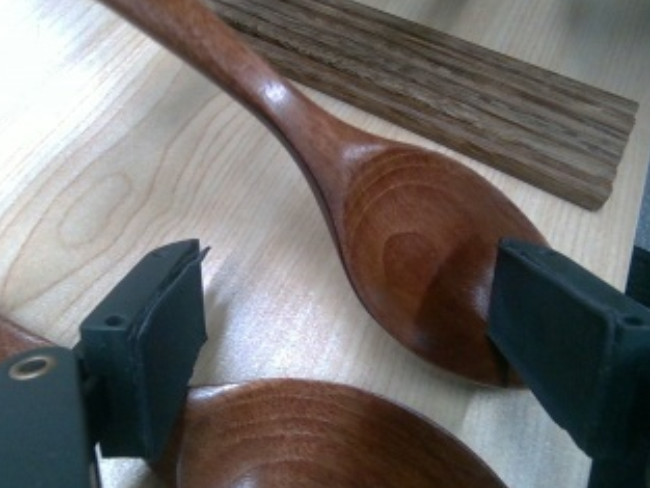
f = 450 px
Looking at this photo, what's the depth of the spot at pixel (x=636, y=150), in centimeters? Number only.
14.3
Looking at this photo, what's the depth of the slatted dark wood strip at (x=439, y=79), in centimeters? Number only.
14.2
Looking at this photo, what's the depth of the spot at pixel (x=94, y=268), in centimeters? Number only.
10.8
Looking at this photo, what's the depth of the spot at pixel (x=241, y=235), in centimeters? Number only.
11.7
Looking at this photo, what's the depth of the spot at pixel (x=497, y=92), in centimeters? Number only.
14.2
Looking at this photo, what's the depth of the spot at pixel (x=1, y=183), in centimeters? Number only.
11.7
